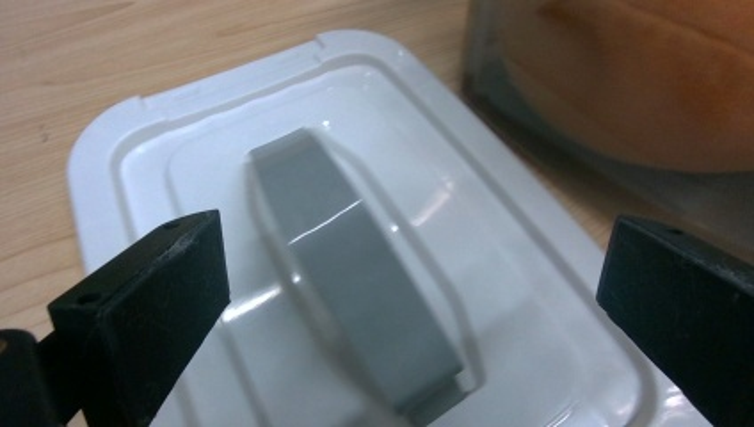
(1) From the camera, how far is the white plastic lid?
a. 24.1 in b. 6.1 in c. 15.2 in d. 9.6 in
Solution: b.
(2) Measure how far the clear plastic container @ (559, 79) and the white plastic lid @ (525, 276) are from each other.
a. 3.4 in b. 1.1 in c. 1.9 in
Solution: a.
